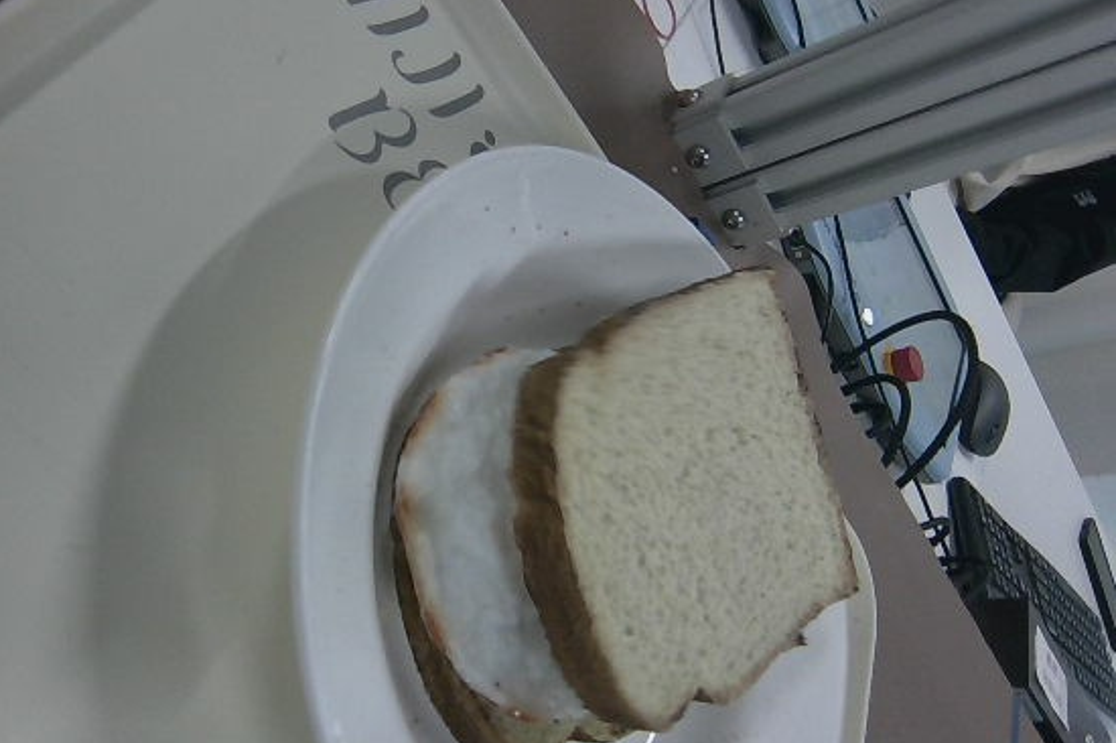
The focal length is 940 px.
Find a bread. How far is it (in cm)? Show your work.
Location: (680, 524)
Edges: (616, 317), (728, 698)
Size in pixels = √((728 - 616)² + (698 - 317)²) = 397 px
Actual size ≈ 9.4 cm
Distance = focal length · actual size / size in pixels = 940 · 9.4 / 397 = 22.3 cm
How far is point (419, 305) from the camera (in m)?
0.231
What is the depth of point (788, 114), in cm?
35.8
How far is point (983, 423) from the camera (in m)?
0.935
